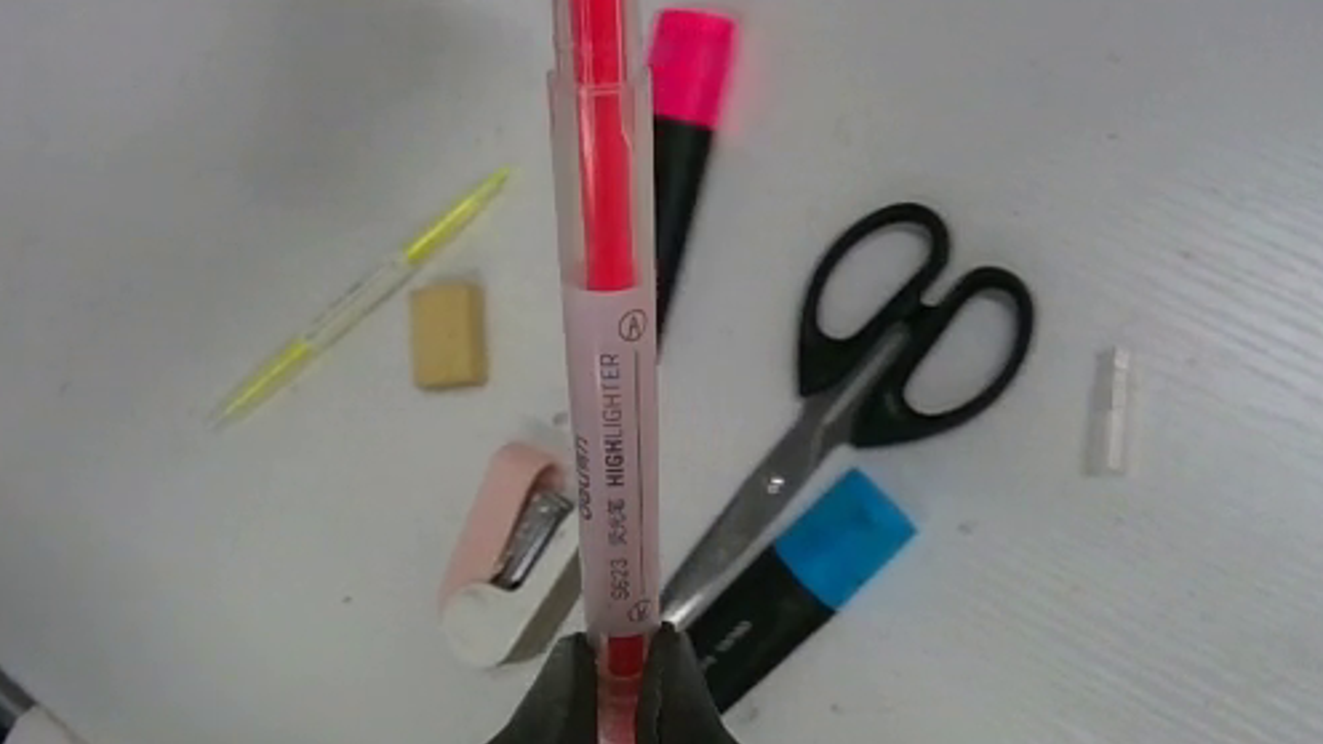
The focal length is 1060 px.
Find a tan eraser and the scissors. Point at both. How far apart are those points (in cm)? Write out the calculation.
Tan eraser: at (446, 313), depth ≈ 33.9 cm
Scissors: at (852, 380), depth ≈ 29.8 cm
Offset across the image ≈ 12.6 cm
Depth offset = 33.9 - 29.8 = 4.1 cm
Distance = √(offset across the image² + depth offset²) = √(12.6² + 4.1²) = 13.3 cm
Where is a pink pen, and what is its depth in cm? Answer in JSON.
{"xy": [601, 100], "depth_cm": 10.4}
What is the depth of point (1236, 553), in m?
0.268
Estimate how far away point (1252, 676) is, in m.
0.267
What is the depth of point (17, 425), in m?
0.423
